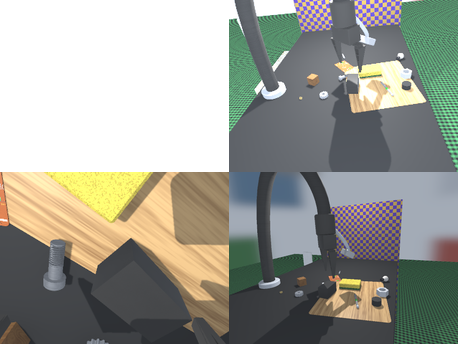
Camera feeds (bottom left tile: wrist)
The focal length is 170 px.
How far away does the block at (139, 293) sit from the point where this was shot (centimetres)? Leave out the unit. 12.1
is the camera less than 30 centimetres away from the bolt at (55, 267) Yes.
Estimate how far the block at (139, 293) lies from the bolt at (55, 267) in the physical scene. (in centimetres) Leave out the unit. 7.2
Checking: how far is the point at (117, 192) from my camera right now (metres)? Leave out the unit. 0.107
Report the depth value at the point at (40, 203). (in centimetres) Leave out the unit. 13.7
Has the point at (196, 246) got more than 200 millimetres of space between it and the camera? No.
